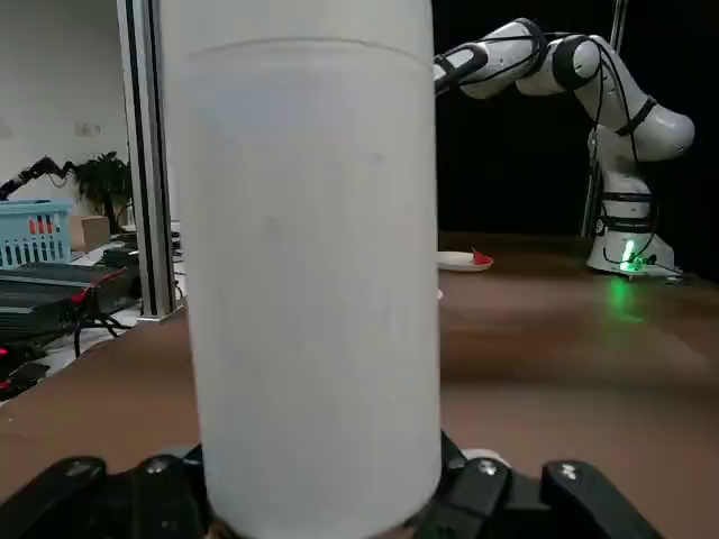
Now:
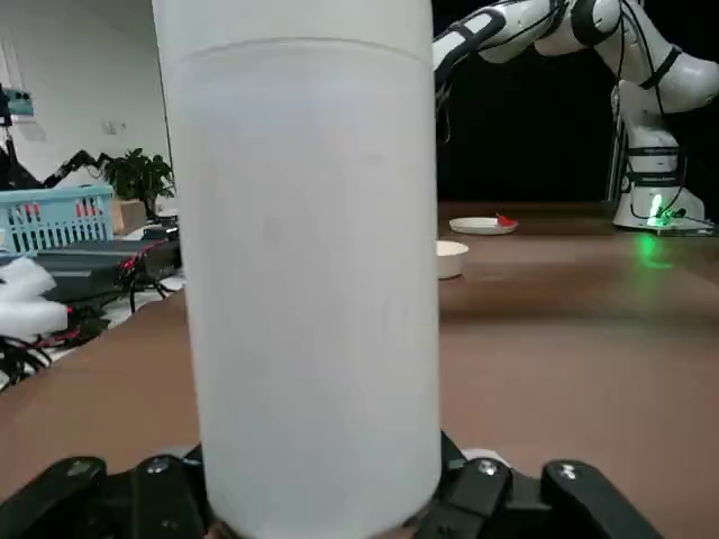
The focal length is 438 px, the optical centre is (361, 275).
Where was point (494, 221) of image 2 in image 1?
[470, 257]
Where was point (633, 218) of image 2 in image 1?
[605, 262]
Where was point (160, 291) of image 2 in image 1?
[111, 329]
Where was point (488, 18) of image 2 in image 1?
[470, 54]
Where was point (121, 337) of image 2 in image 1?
[58, 389]
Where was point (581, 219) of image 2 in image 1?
[555, 257]
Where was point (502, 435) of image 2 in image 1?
out of view
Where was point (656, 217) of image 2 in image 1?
[628, 262]
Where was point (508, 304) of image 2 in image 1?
[481, 361]
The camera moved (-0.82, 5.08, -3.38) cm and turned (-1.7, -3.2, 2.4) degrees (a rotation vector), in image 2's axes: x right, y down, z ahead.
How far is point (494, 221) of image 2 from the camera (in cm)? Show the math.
In image 1: (470, 257)
Lens distortion: small
With the camera's turn undone = (470, 257) rotated by (1.7, 3.2, -2.4) degrees = (495, 238)
Shift in y = 238 - 221 = 17 px
Pixels from centre = 238 - 275 = -37 px
Depth = (focal length * move down - pixels from centre * move ahead) / shift = (438 * 5.08 - (-37) * (-3.38)) / 17 = (2225.04 - 125.06) / 17 = 2099.98 / 17 = 123.5 cm
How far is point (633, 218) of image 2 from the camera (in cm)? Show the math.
In image 1: (605, 262)
Lens distortion: small
With the camera's turn undone = (605, 262) rotated by (1.7, 3.2, -2.4) degrees = (637, 237)
Shift in y = 237 - 218 = 19 px
Pixels from centre = 237 - 275 = -38 px
Depth = (focal length * move down - pixels from centre * move ahead) / shift = (438 * 5.08 - (-38) * (-3.38)) / 19 = (2225.04 - 128.44) / 19 = 2096.6 / 19 = 110.3 cm
